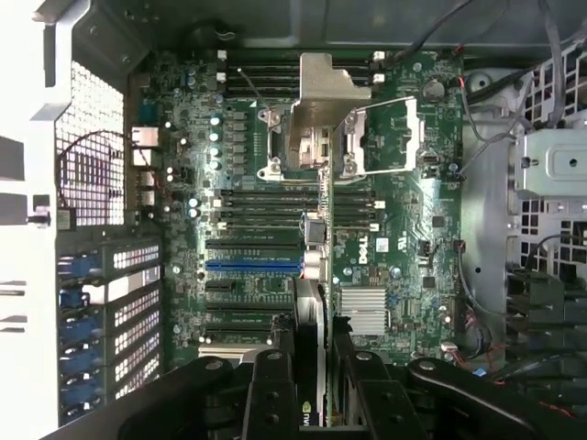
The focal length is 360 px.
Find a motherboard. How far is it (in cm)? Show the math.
Pixel: (261, 203)
Opposite edges: (140, 209), (459, 209)
Size in pixels = 459 - 140 = 319 px
Real size: about 30.3 cm
Depth = focal length * real size / size in pixels = 360 * 30.3 / 319 = 34.2 cm
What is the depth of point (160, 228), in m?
0.350
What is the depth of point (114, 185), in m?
0.295
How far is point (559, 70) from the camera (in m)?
0.274
